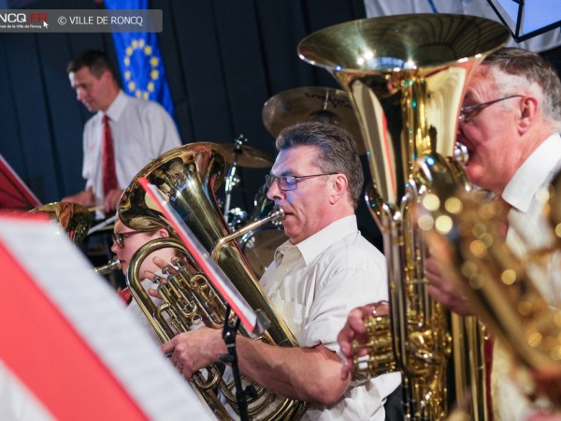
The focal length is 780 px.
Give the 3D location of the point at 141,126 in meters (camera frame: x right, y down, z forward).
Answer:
(-0.93, -0.56, 5.24)

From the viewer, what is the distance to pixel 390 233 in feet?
5.03

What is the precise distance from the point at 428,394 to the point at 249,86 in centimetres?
394

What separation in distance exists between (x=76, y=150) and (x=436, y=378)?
5510 mm

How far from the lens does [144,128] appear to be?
522 cm

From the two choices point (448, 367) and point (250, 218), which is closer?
point (448, 367)

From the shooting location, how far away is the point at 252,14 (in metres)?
5.18

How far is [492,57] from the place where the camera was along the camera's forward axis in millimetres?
2036

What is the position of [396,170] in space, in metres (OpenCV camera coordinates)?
(0.23, -0.08, 1.58)

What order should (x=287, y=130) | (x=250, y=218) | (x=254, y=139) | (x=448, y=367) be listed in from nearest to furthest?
(x=448, y=367), (x=287, y=130), (x=250, y=218), (x=254, y=139)

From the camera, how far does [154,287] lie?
2.97 m

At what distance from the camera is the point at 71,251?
88 cm

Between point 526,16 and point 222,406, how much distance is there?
1.90 metres

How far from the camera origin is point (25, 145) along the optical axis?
22.8 ft

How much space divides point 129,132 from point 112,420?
183 inches

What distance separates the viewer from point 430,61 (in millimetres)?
1657

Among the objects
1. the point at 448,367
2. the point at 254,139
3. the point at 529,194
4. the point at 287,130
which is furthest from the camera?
the point at 254,139

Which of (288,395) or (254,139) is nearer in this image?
(288,395)

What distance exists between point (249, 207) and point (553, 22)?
8.74 feet

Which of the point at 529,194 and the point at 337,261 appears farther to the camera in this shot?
the point at 337,261

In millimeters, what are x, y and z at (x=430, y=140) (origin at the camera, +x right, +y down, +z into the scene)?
(301, -140, 1572)

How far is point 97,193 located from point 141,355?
4.77 metres

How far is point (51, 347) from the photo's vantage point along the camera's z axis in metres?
0.80
